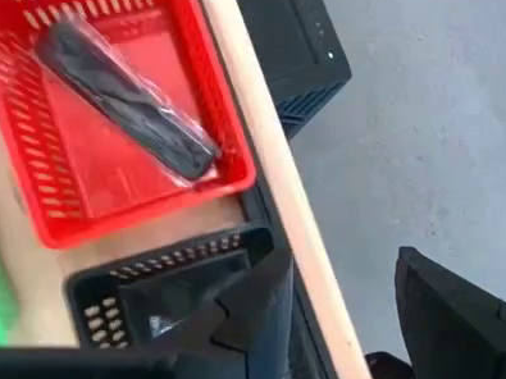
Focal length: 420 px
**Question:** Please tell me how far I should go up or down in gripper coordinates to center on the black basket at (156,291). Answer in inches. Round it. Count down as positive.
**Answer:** 4

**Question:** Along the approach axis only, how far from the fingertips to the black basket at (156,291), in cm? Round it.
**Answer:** 13

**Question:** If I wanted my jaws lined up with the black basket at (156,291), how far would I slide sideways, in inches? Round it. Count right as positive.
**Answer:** -4

